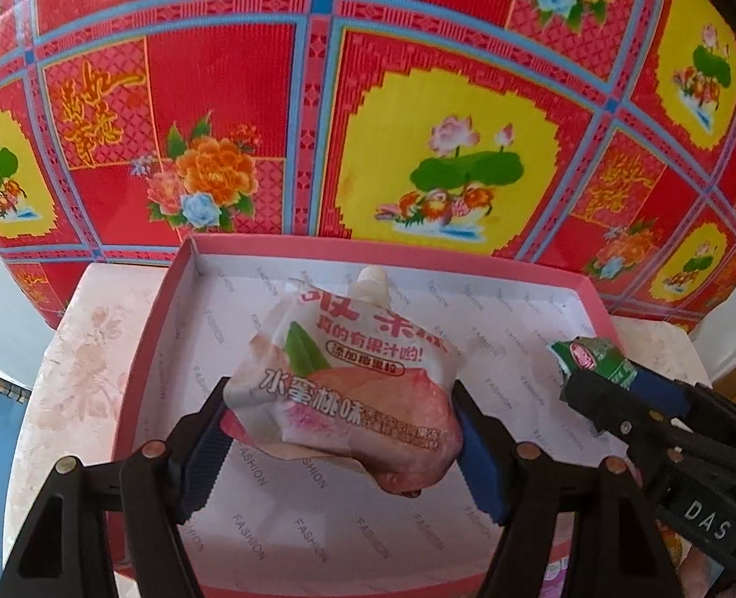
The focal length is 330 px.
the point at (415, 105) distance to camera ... 123 mm
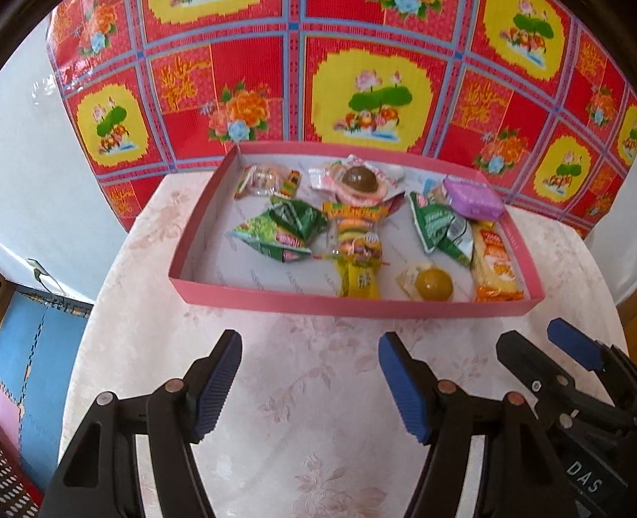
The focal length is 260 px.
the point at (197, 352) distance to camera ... 139 mm
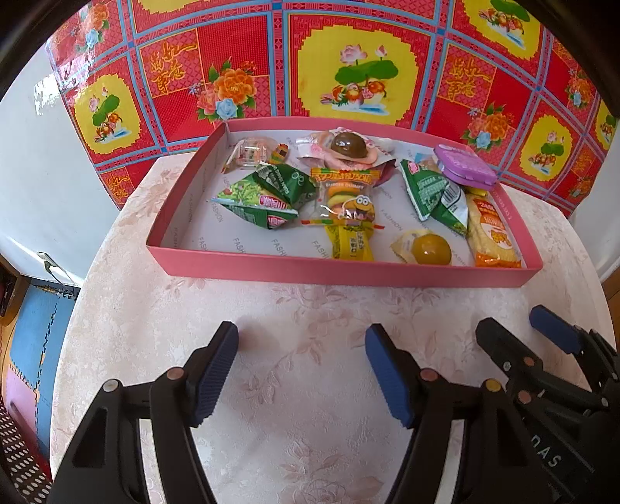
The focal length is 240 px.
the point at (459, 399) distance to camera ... 60 mm
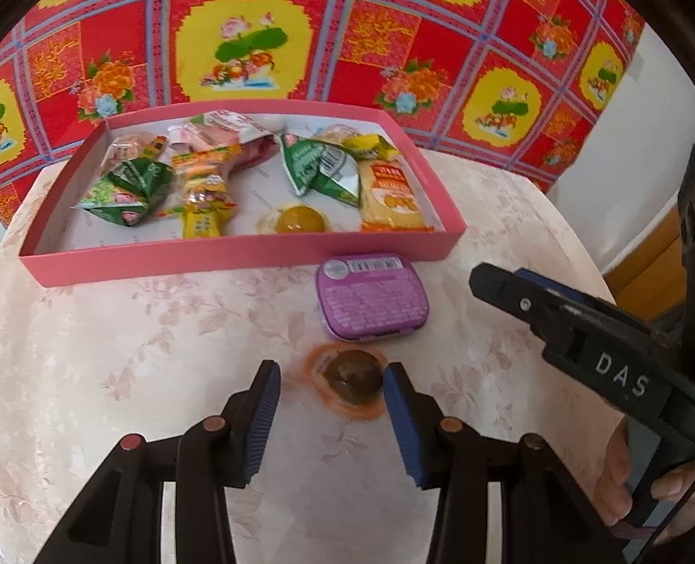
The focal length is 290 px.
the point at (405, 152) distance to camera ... 228 mm
